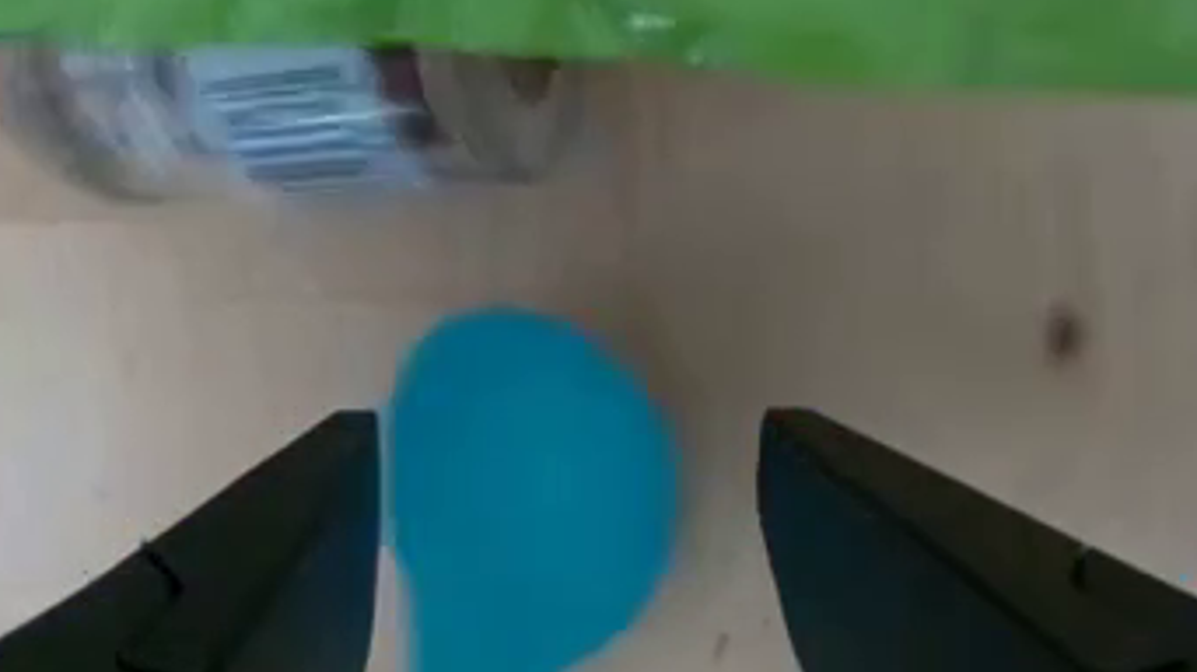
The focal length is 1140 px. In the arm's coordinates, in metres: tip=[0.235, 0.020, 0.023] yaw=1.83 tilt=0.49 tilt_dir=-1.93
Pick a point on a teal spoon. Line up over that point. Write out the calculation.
Teal spoon: at (523, 512)
Going straight down, the gripper lands at: (637, 402)
Gap right in the image ≈ -0.014 m
Gap up in the image ≈ -0.015 m
Image right, in the arm's axes = (cos(yaw), sin(yaw)) = (cos(1.83), sin(1.83)) = (-0.256, 0.967)
Image up, in the arm's axes = (-sin(yaw), cos(yaw)) = (-0.967, -0.256)
Move = gap right × image right + gap up × image up = -0.014 × (-0.256, 0.967) + (-0.015) × (-0.967, -0.256) = (0.018, -0.010) m
Target = tip + move = (0.235, 0.020) + (0.018, -0.010) = (0.253, 0.010) m
Length of the move = √(0.018² + (-0.010)²) = 0.021 m
Already lined up (within 0.02 m)? 0.021 ≥ 0.02, so no
